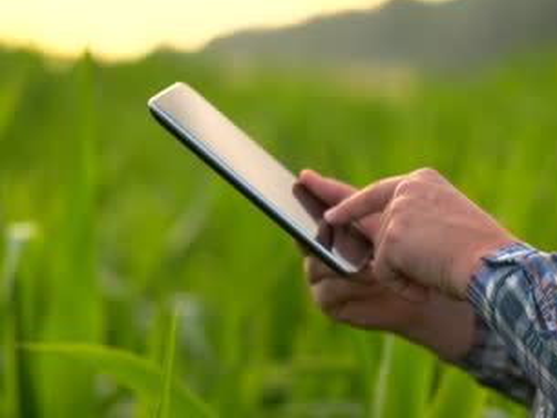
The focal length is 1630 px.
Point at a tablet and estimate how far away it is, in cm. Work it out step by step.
Position in the image: (252, 172)
Endpoints: (161, 92), (360, 267)
Span in the image = √((360 − 161)² + (267 − 92)²) = 265 px
Actual span ≈ 20.9 cm
Distance = focal length × actual span ÷ span in the image = 1630 × 20.9 ÷ 265 = 128.6 cm
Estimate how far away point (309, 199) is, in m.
1.387
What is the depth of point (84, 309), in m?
1.528
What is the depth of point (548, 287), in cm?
111.4
